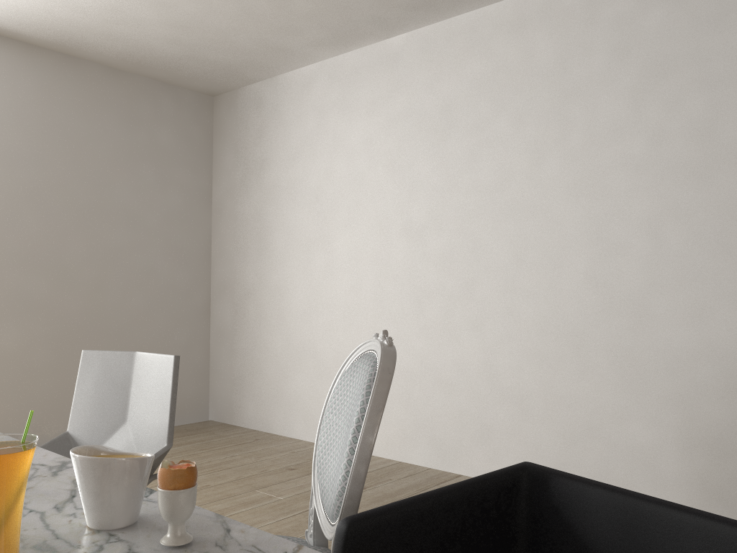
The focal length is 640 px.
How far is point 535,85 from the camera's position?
3.04m

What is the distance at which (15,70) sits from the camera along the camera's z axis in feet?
12.1

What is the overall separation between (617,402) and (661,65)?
4.70 feet

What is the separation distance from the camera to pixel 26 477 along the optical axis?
0.66m

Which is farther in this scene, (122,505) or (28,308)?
(28,308)

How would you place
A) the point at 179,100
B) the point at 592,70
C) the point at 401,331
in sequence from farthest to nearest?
the point at 179,100 → the point at 401,331 → the point at 592,70

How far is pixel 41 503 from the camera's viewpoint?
0.97m

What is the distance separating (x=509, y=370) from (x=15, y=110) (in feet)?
10.2

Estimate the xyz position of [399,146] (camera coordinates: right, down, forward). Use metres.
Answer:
(0.17, -0.73, 3.57)

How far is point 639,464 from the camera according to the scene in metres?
2.68

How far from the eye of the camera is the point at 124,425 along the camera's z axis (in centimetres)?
178

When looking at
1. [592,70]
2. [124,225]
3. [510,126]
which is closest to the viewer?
[592,70]

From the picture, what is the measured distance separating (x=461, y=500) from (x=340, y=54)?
3.30 metres

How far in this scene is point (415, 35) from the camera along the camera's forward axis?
3.52 m

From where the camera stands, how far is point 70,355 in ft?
12.8

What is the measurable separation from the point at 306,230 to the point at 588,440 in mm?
2090

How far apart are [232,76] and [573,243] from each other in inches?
102

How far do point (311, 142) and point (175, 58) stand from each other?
0.98 meters

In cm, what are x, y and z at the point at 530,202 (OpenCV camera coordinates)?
(77, -35, 304)

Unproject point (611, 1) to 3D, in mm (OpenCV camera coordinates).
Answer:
(1071, -1214, 2814)

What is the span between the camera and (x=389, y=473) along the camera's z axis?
326 centimetres

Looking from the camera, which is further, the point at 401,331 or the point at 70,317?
the point at 70,317

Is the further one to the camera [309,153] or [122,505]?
[309,153]
